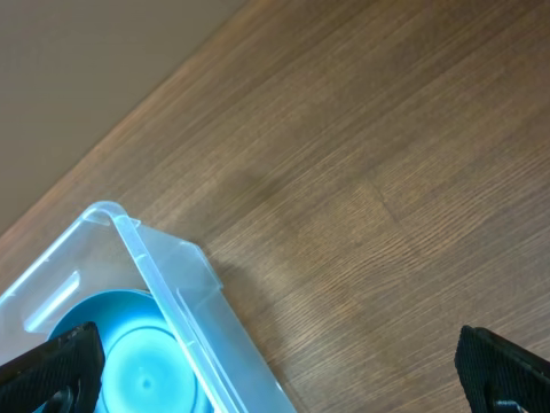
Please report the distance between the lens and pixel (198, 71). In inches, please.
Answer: 19.3
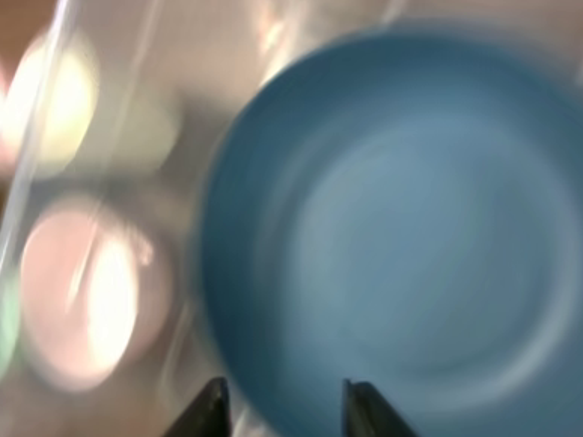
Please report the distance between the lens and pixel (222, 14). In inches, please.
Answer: 12.8
